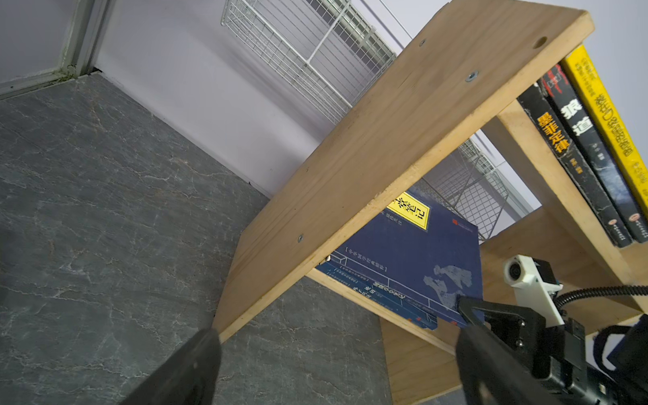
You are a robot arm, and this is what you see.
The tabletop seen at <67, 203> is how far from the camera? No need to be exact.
About 14 inches.
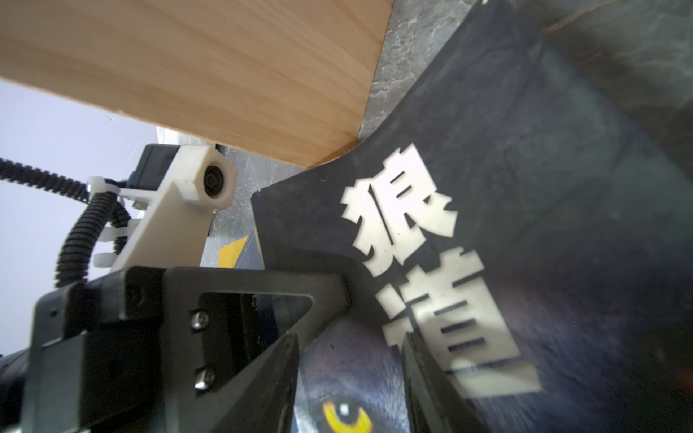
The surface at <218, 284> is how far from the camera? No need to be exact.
About 4 inches.
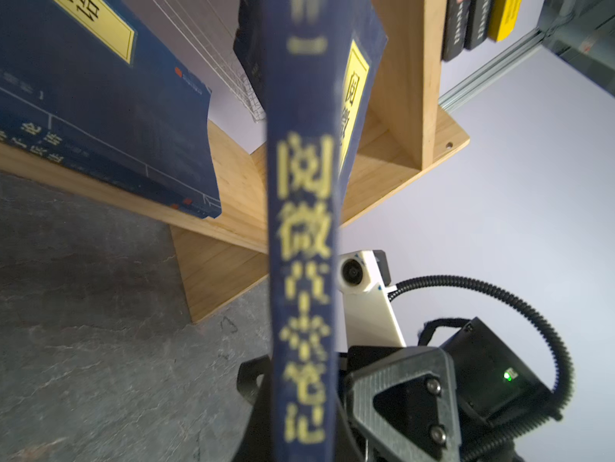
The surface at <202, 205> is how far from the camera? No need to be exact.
About 8 inches.
